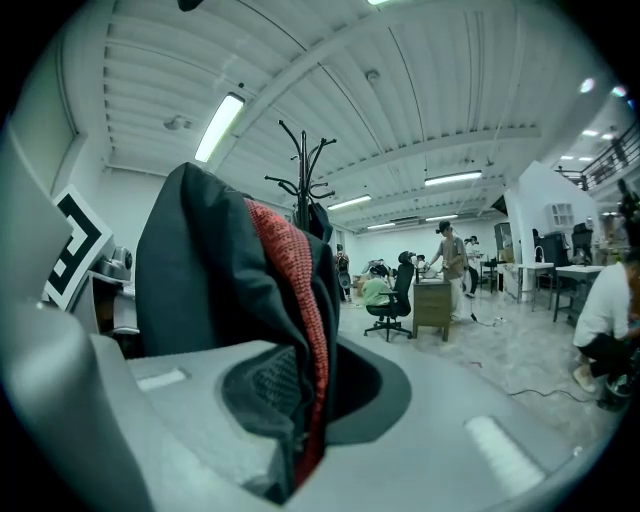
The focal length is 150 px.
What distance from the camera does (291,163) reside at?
248.9cm

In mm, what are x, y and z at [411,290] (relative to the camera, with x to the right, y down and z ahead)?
(1251, 496, 1879)

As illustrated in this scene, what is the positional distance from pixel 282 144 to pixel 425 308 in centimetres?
308.3

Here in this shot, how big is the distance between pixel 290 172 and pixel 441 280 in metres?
3.212

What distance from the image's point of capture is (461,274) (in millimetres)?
1756

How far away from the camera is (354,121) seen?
5.274 ft

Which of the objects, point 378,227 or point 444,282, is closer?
point 444,282

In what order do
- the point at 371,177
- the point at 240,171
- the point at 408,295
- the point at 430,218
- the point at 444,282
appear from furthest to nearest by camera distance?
the point at 430,218 > the point at 371,177 > the point at 240,171 > the point at 408,295 > the point at 444,282

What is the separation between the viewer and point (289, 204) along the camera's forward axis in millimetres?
3843

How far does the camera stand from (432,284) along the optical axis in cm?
159.8

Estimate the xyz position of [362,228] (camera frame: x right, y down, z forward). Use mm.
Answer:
(1351, -858, 4782)

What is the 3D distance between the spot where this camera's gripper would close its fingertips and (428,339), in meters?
2.302

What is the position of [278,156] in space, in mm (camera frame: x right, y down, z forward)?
(-726, -1678, 2257)

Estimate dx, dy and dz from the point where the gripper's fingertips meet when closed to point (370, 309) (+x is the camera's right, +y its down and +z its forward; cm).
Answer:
(68.8, 70.3, 185.1)

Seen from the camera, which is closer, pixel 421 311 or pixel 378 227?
pixel 421 311

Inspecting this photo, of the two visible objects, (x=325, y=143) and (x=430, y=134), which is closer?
(x=325, y=143)

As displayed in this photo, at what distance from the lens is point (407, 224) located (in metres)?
4.274

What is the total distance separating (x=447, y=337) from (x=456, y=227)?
3.913 meters

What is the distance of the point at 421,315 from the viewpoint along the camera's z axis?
5.429 ft

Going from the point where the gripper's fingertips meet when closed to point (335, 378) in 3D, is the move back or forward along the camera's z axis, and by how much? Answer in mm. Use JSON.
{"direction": "back", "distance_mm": 26}

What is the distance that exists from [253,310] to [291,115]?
90.31 inches

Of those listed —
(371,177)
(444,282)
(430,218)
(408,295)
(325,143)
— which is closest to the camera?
(325,143)

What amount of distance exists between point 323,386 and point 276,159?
2955mm

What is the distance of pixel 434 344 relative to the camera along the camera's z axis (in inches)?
56.26

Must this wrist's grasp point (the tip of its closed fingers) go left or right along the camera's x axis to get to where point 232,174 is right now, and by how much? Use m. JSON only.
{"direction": "left", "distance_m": 1.754}

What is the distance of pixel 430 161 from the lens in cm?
222.7

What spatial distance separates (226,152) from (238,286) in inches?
102.53
